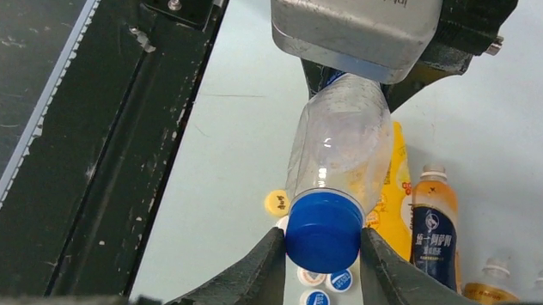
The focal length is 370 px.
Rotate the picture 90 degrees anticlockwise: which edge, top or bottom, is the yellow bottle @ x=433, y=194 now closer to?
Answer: top
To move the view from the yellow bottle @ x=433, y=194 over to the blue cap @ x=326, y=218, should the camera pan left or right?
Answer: left
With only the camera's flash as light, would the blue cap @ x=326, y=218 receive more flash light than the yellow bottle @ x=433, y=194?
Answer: yes
